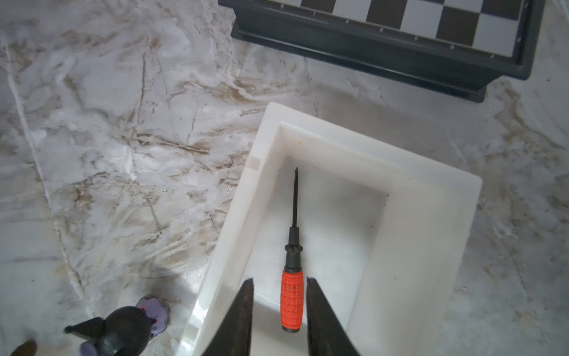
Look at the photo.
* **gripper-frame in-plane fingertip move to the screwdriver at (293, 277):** 1.0 cm right / 5.3 cm down
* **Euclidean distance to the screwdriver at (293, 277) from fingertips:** 7.3 cm
